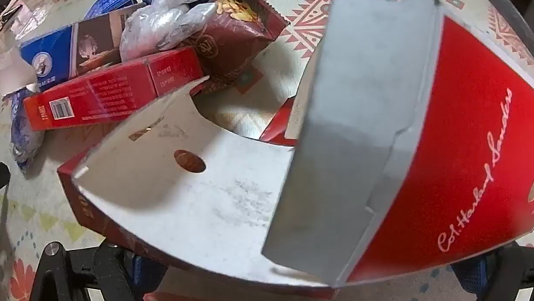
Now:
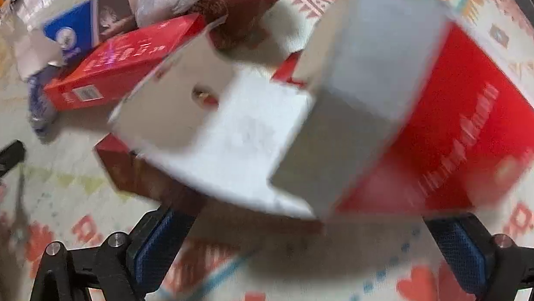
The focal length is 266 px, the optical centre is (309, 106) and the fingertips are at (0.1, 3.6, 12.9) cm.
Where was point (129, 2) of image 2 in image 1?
[112, 33]
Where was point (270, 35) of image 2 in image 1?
[264, 76]
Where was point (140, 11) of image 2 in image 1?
[124, 45]
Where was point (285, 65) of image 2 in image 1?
[281, 112]
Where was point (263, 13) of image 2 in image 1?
[257, 53]
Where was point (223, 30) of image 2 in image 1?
[212, 74]
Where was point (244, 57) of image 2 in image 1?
[235, 102]
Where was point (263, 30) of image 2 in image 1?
[257, 70]
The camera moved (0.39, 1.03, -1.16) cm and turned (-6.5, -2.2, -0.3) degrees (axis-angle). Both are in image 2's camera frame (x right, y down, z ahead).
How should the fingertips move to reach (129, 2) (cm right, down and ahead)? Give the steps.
In image 1: (112, 33)
Lens distortion: too large to triangulate
Depth ≈ 14.1 cm
Right of the camera ≈ -12.3 cm
Down from the camera ≈ -7.1 cm
From the fingertips = (right, down, depth) - fingertips = (-12.3, -7.1, 14.1) - (0.1, 3.6, 12.9) = (-12.4, -10.7, 1.2) cm
Between the fingers? no
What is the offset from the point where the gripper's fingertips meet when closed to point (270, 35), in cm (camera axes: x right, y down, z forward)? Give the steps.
In image 1: (264, 76)
Lens distortion: too large to triangulate
Depth ≈ 16.7 cm
Right of the camera ≈ -2.6 cm
Down from the camera ≈ -4.6 cm
From the fingertips = (right, down, depth) - fingertips = (-2.6, -4.6, 16.7) - (0.1, 3.6, 12.9) = (-2.7, -8.2, 3.8) cm
Between the fingers? no
